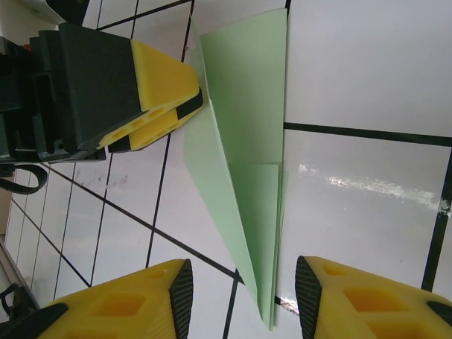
remaining stroke from the gripper tips to the paper at x=234, y=138: 12.1 cm
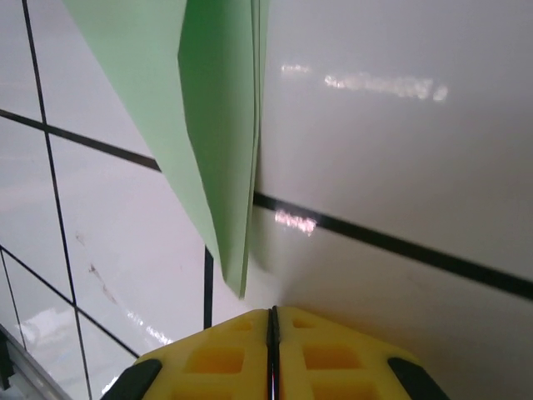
remaining stroke from the gripper tips to the paper at x=191, y=100: 2.7 cm
